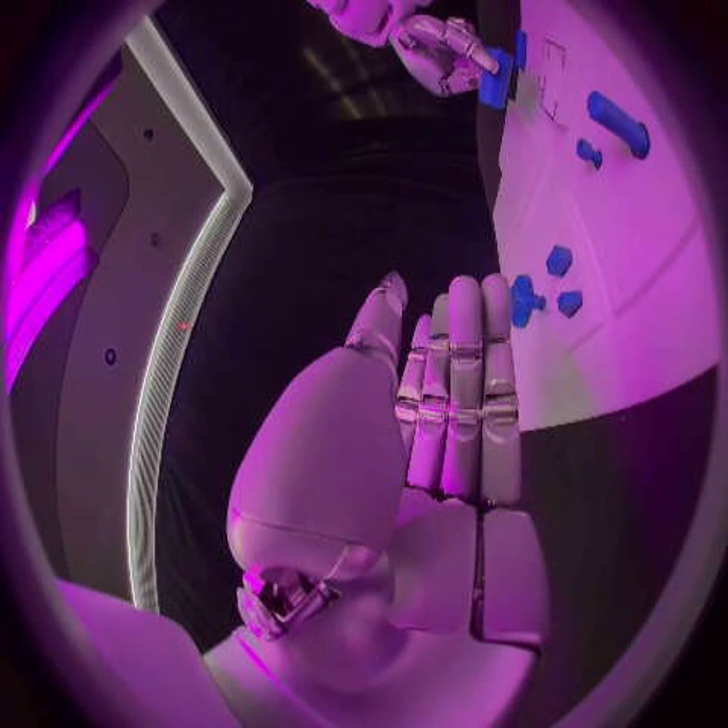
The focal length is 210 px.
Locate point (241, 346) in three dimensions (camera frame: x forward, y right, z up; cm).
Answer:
(101.3, -67.5, 7.6)

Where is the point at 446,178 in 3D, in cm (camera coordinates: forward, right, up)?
(81.3, 40.3, 73.4)

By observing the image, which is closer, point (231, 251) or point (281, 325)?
point (281, 325)

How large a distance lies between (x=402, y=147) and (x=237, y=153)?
148.3cm

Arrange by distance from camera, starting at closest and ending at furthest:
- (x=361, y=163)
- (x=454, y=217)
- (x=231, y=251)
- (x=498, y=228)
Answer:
(x=498, y=228), (x=454, y=217), (x=361, y=163), (x=231, y=251)

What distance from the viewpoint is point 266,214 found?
1309 millimetres

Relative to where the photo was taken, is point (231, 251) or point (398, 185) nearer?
point (398, 185)

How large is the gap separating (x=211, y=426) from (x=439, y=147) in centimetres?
183.5

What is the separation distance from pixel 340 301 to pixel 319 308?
10.3 centimetres

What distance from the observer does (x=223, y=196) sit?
1342 millimetres

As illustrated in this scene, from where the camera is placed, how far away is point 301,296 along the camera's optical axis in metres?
0.93

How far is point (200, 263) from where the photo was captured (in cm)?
133.1

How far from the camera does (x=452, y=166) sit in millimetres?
824

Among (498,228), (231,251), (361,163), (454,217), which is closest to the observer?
(498,228)

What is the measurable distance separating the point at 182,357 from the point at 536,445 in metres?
2.04

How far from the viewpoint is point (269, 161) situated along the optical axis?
4.271 ft

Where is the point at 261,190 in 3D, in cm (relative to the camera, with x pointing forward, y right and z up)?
(150.7, -95.4, 128.4)

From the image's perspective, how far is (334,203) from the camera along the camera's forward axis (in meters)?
1.03

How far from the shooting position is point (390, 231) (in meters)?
0.83

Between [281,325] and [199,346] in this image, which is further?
[199,346]

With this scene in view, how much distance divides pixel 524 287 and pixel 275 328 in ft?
3.20

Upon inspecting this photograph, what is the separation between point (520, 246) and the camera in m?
0.22

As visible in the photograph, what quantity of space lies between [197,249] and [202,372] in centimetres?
88.7
